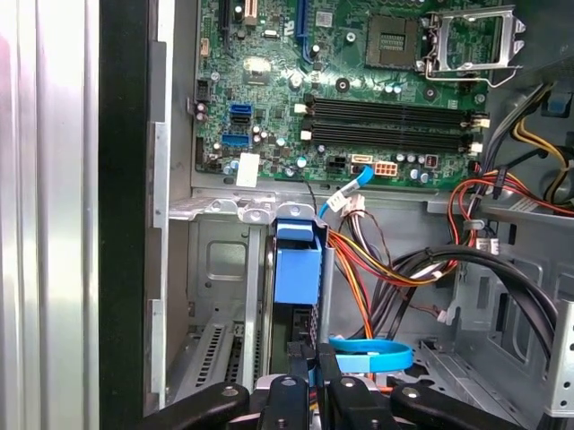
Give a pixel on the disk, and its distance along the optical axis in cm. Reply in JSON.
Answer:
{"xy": [296, 270], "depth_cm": 16.7}

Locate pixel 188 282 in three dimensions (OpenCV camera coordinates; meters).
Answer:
(-0.089, 0.057, 0.320)

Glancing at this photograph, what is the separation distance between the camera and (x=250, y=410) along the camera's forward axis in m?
0.100

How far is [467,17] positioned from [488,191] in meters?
0.141

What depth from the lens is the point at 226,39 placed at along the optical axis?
0.280 metres

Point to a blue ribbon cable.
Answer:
[372,354]

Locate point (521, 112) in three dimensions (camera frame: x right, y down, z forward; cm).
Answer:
(19.1, -8.8, 28.6)

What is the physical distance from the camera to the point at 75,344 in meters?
0.328

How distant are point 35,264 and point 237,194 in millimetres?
195

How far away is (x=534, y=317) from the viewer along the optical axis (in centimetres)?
21.2

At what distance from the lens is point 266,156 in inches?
11.68

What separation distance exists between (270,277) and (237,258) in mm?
152

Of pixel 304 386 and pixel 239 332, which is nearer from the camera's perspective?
pixel 304 386

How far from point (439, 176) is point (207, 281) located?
0.225 meters

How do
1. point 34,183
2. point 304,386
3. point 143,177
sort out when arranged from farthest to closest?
point 34,183 > point 143,177 > point 304,386

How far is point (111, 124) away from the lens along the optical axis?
0.140 meters

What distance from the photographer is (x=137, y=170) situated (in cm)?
14.3

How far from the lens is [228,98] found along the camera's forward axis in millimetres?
288

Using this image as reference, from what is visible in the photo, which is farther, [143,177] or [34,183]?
[34,183]
